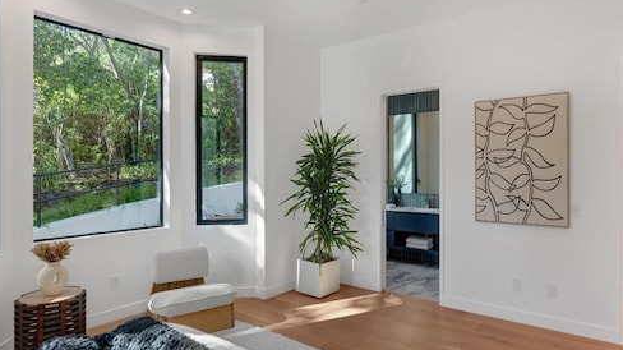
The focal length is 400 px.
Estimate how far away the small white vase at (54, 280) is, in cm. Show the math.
Endpoints: (52, 262), (52, 296)
Physical size ≈ 23.9 cm
Apparent size = 296 − 262 = 34 px
Depth = focal length × physical size ÷ apparent size = 400 × 23.9 ÷ 34 = 281.2 cm
